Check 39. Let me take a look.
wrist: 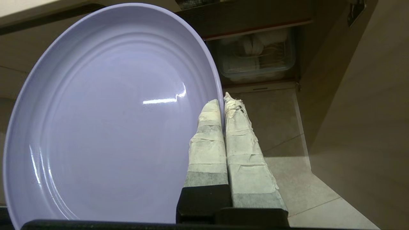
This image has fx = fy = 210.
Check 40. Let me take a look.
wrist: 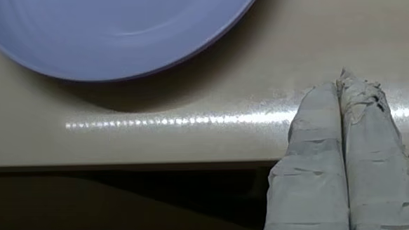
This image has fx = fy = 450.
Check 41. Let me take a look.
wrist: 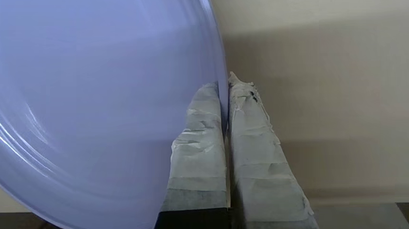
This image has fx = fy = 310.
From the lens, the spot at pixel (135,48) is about 16 centimeters away.
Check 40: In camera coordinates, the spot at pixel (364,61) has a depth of 24 centimeters.
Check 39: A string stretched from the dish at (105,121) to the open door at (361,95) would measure 41 centimeters.
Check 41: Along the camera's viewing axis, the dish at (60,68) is 18 centimeters out.
